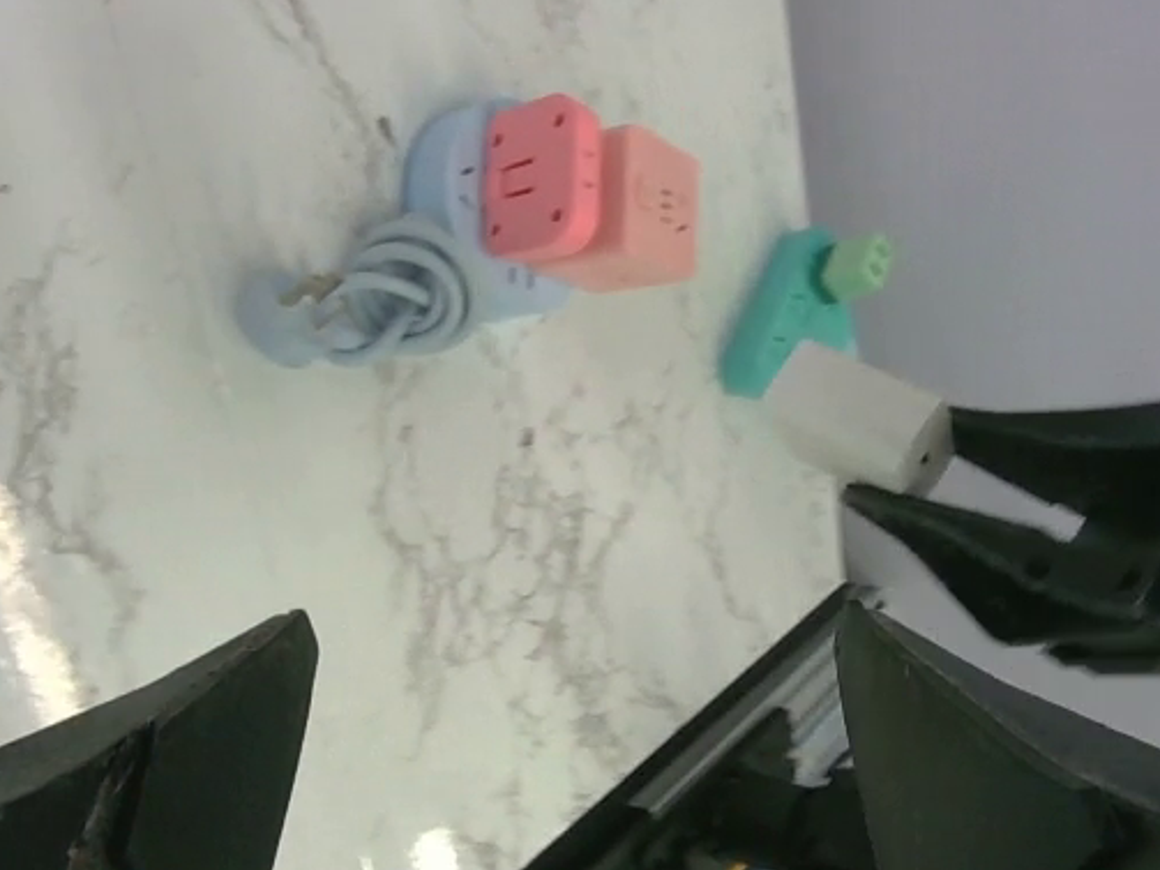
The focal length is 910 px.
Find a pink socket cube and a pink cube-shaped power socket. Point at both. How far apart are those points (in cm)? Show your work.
Pink socket cube: at (644, 245), depth ≈ 40.6 cm
Pink cube-shaped power socket: at (540, 183), depth ≈ 38.3 cm
Gap across the image ≈ 5.0 cm
Depth gap = 40.6 - 38.3 = 2.3 cm
Distance = √(gap across the image² + depth gap²) = √(5.0² + 2.3²) = 5.5 cm
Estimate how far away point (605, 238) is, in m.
0.400
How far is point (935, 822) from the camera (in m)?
0.107
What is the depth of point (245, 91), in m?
0.352
